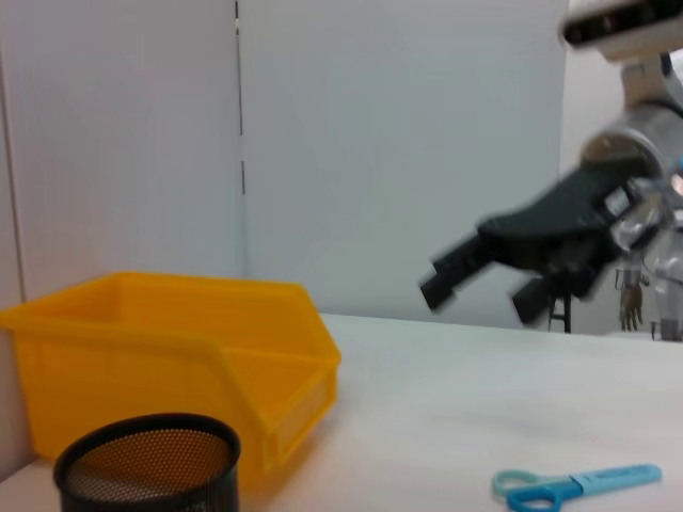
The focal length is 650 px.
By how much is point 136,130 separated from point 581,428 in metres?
0.48

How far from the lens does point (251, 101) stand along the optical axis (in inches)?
33.57

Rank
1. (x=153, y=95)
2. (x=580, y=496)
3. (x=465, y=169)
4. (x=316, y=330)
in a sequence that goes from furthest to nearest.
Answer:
(x=465, y=169), (x=153, y=95), (x=316, y=330), (x=580, y=496)

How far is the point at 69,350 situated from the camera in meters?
0.46

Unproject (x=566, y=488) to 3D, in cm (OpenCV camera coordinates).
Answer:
(15.6, 15.4, 44.1)

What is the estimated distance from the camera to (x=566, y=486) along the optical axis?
0.44m

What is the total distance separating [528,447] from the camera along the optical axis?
1.667 feet

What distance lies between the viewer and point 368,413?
1.876ft

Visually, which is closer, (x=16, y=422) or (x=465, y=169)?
(x=16, y=422)

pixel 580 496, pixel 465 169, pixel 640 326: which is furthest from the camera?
pixel 640 326

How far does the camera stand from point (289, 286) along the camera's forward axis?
537 millimetres

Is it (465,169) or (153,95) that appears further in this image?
(465,169)

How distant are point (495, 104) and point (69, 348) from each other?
0.56 metres

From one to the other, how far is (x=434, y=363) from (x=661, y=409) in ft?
0.69

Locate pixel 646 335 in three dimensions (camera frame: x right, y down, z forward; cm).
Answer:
(100.8, 24.8, 212.2)

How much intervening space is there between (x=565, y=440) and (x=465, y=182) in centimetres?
37.5

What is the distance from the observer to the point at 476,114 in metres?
0.79

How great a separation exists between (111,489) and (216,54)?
58.0 centimetres

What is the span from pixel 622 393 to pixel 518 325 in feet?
0.75

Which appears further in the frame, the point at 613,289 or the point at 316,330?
the point at 613,289

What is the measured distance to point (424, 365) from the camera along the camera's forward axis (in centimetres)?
67.8

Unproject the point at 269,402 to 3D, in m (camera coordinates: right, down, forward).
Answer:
(-0.055, 0.122, 0.550)

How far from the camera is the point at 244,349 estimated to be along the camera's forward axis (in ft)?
1.83
